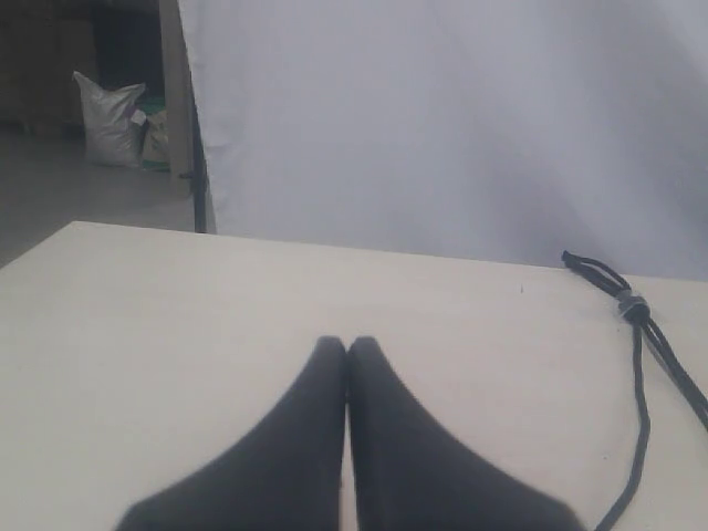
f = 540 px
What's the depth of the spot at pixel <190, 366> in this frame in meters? 0.447 m
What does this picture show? Two dark gripper fingers point over a pale tabletop with a dark cord on the right, a white sheet hanging behind and sacks on the floor in the background.
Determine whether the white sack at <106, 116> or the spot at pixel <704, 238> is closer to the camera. The spot at pixel <704, 238>
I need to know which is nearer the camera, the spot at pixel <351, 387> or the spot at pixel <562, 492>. The spot at pixel <351, 387>
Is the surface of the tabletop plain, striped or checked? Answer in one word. Plain
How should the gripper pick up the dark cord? Grip it gently where it is bound together and lift slowly so the loose ends don't snag.
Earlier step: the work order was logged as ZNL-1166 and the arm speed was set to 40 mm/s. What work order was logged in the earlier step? ZNL-1166
